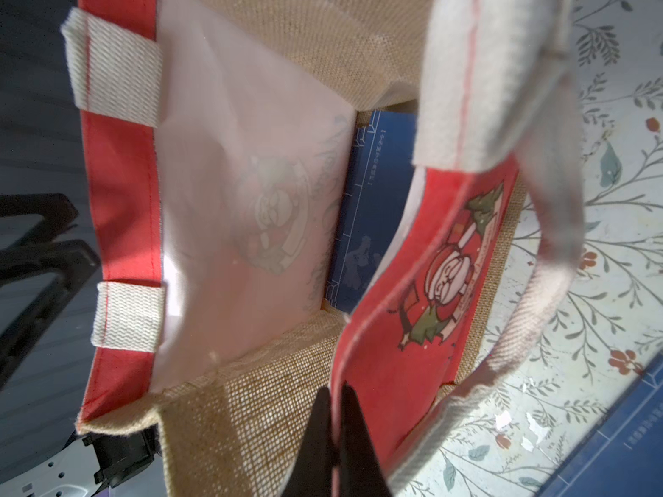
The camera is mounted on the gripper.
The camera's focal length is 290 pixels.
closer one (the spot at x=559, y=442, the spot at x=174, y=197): spot at x=174, y=197
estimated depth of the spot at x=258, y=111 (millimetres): 182
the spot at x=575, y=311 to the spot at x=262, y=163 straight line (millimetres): 266
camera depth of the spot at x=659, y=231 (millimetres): 197
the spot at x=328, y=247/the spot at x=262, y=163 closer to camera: spot at x=262, y=163
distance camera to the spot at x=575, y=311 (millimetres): 225
